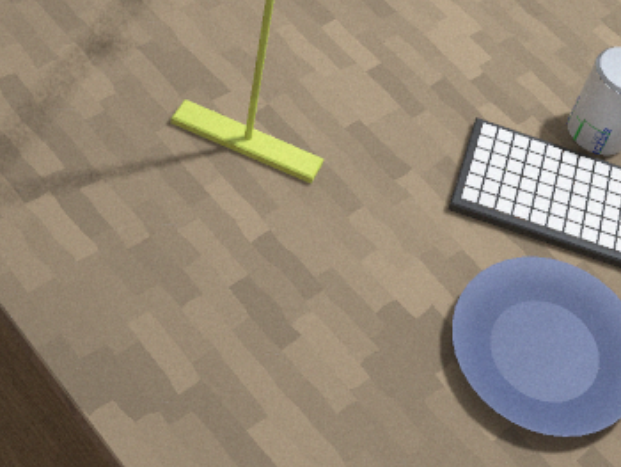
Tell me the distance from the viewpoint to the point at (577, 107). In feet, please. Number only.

4.1

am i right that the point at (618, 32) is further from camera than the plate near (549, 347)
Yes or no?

Yes.

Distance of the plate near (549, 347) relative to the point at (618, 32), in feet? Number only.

1.6

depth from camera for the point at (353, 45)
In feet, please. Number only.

4.3

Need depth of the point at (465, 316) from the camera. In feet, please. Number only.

3.6

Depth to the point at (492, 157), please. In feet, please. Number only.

4.0

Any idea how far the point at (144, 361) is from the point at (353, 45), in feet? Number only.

1.5

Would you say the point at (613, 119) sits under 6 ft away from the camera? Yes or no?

Yes.

